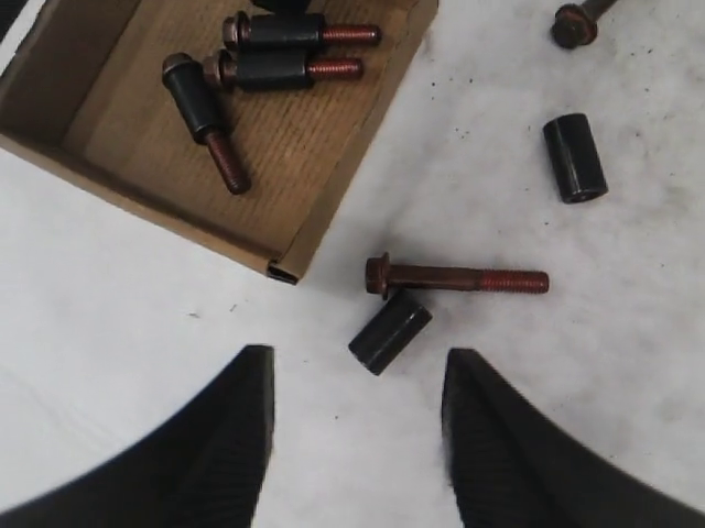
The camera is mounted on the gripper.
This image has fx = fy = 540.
Operator: depth from camera for the copper bolt seen at (454, 278)
A. 154 mm
B. 226 mm
C. 331 mm
Robot: B
Operator: depth from camera for the loose black sleeve seen at (388, 331)
A. 494 mm
B. 330 mm
C. 740 mm
D. 220 mm
Robot: D
Operator: depth from camera for point (554, 498)
A. 22 mm
B. 64 mm
C. 37 mm
Robot: B
Operator: depth from camera for point (377, 470)
A. 122 mm
B. 225 mm
Robot: B
Operator: depth from camera for point (131, 40)
A. 289 mm
B. 635 mm
C. 132 mm
Robot: A
Operator: depth from camera for point (117, 119)
A. 281 mm
B. 130 mm
Robot: A
Operator: Compare the depth of point (32, 111) and point (572, 400). Which is farther?
A. point (572, 400)
B. point (32, 111)
Robot: B
